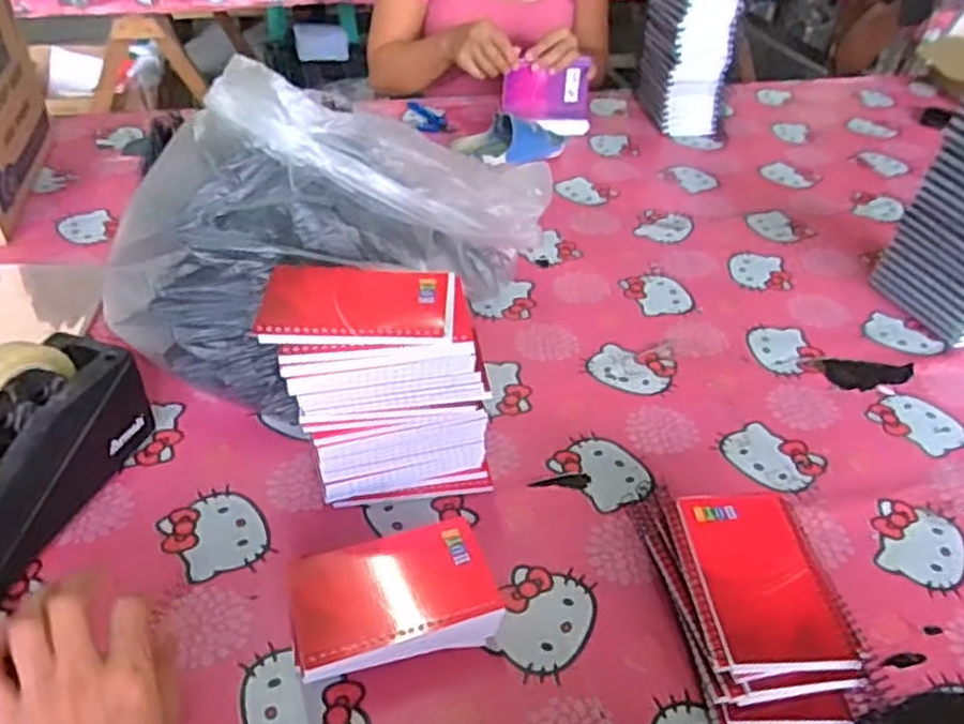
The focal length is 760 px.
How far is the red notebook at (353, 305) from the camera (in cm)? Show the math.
Edge pixels: (260, 305), (454, 308)
Real size ≈ 13.9 cm
Apparent size = sqrt((454 - 260)^2 + (308 - 305)^2) = 194 px
Distance from the camera = focal length * real size / apparent size = 760 * 13.9 / 194 = 54.5 cm
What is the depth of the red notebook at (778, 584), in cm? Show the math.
Edge pixels: (675, 501), (859, 665)
Real size ≈ 16.5 cm
Apparent size = sqrt((859 - 675)^2 + (665 - 501)^2) = 246 px
Distance from the camera = focal length * real size / apparent size = 760 * 16.5 / 246 = 51.0 cm
